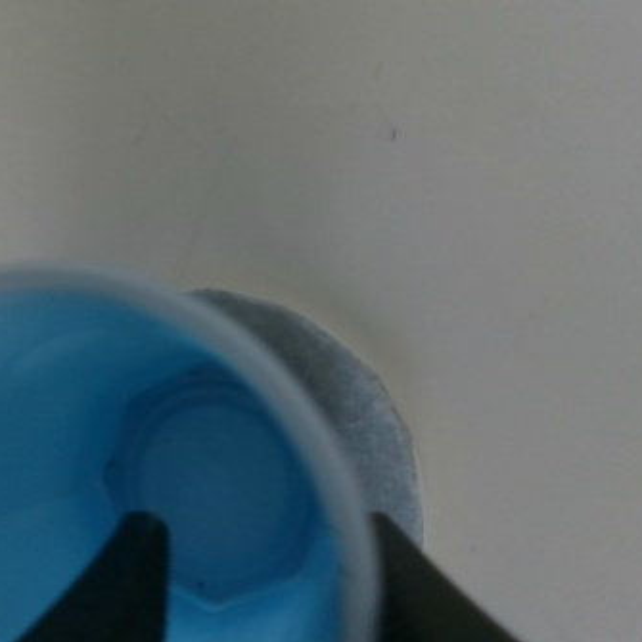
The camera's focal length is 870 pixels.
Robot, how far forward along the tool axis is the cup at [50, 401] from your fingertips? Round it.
2in

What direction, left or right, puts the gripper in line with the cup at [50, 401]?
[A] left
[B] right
A

